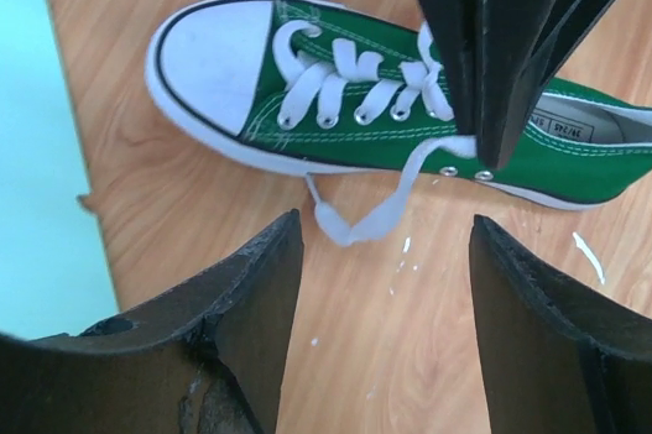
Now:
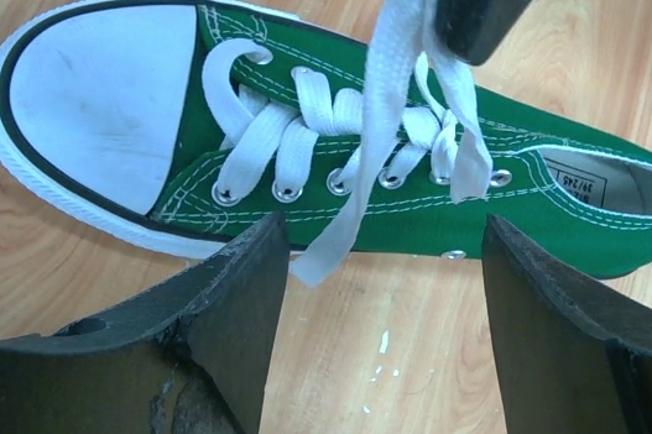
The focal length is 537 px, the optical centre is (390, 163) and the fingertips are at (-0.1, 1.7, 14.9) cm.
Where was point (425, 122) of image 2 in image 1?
[419, 71]
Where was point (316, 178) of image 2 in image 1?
[346, 111]
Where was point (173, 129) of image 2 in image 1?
[254, 78]
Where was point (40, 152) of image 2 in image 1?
[177, 93]
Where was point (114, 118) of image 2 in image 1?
[219, 71]
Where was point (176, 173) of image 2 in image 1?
[255, 107]
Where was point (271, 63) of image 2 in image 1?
[320, 36]
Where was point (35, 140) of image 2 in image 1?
[175, 85]
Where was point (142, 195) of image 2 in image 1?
[236, 122]
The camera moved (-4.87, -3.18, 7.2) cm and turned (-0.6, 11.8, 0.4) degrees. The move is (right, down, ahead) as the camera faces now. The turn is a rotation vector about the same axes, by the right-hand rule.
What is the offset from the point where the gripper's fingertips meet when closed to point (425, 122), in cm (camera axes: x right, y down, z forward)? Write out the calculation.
Match in image 1: (419, 71)
Lens distortion: small
With the camera's turn undone = (419, 71) rotated by (0.6, -11.8, -0.4) degrees = (307, 64)
Parallax in x = 307 - 425 = -118 px
Pixels from centre = 307 - 390 = -83 px
Depth = (focal length * move right - pixels from centre * move ahead) / parallax = (537 * (-4.87) - (-83) * 7.2) / (-118) = (-2615.19 - (-597.6)) / (-118) = -2017.59 / (-118) = 17.1 cm
Right of the camera = (x - centre x) * depth / focal length = (425 - 390) * 17.1 / 537 = 1.1 cm
Down from the camera = (y - centre y) * depth / focal length = (122 - 163) * 17.1 / 537 = -1.3 cm
Offset = (right, down, depth) - fingertips = (1.1, -1.3, 17.1) - (-0.1, 1.7, 14.9) = (1.2, -3.0, 2.2) cm
Between the fingers? no
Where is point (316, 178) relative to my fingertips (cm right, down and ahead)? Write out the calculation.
Match in image 1: (346, 111)
Lens distortion: small
With the camera's turn undone = (346, 111) rotated by (0.6, -11.8, -0.4) degrees = (231, 104)
Parallax in x = 231 - 316 = -85 px
Pixels from centre = 231 - 390 = -159 px
Depth = (focal length * move right - pixels from centre * move ahead) / parallax = (537 * (-4.87) - (-159) * 7.2) / (-85) = (-2615.19 - (-1144.8)) / (-85) = -1470.39 / (-85) = 17.3 cm
Right of the camera = (x - centre x) * depth / focal length = (316 - 390) * 17.3 / 537 = -2.4 cm
Down from the camera = (y - centre y) * depth / focal length = (178 - 163) * 17.3 / 537 = 0.5 cm
Offset = (right, down, depth) - fingertips = (-2.4, 0.5, 17.3) - (-0.1, 1.7, 14.9) = (-2.3, -1.2, 2.4) cm
Between the fingers? no
